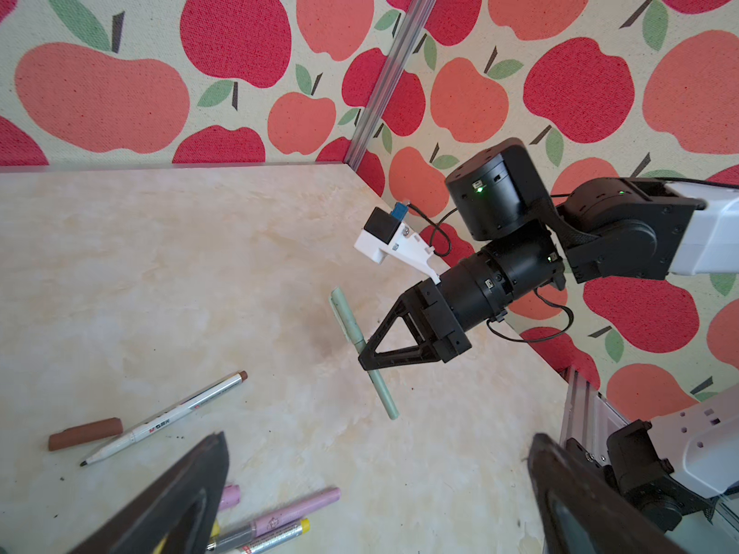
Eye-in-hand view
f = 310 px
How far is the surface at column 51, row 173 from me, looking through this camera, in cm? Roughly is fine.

39 cm

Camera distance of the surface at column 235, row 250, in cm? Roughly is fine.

45 cm

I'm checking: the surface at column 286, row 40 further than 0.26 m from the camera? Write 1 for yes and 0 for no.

1

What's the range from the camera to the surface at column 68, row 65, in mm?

374 mm

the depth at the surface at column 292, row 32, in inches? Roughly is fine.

21 in

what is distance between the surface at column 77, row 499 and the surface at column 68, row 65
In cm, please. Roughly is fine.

44 cm

